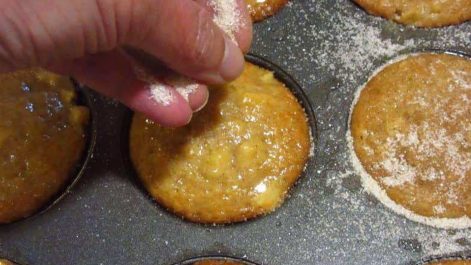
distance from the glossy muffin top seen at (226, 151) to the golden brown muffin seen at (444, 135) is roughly 82 mm
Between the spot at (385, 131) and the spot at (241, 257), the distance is 73 mm.
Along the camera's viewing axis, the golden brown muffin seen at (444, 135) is 266 mm out.
